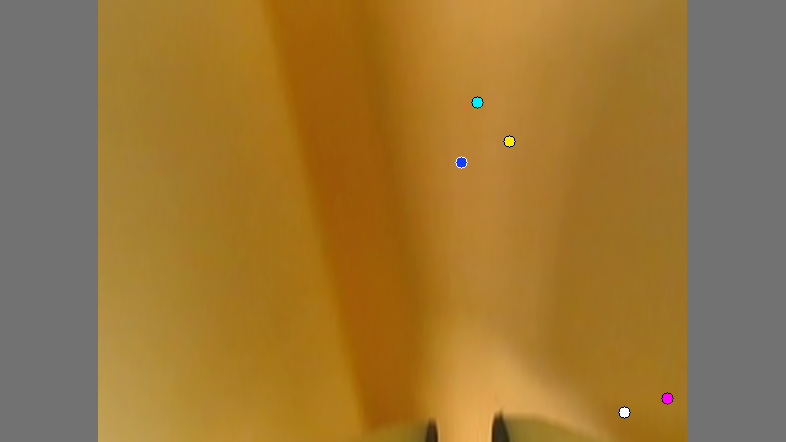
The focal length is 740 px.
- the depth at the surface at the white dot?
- It's roughly 97 mm from the lens.
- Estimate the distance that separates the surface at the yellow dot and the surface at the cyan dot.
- Somewhere around 8 mm.
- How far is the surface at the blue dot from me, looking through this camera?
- The depth is 110 mm.
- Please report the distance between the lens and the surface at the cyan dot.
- About 106 mm.
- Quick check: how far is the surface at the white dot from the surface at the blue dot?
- About 42 mm.
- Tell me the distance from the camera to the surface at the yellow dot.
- That's 103 mm.
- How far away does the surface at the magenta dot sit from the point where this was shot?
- I'd say 92 mm.
